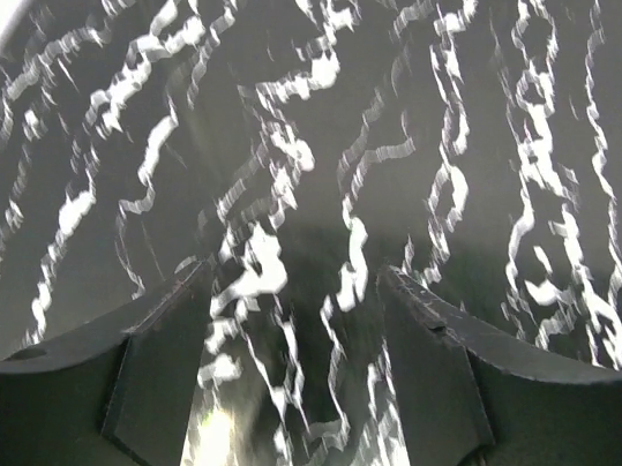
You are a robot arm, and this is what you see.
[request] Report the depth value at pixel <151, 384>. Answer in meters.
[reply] about 0.096m
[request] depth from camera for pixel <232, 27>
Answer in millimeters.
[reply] about 337mm
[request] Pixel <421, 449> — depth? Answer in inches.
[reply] about 4.1in
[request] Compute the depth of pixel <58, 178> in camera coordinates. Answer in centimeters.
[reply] about 28.8cm
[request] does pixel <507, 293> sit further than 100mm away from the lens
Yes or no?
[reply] yes
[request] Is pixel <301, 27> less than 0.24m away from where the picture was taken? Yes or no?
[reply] no
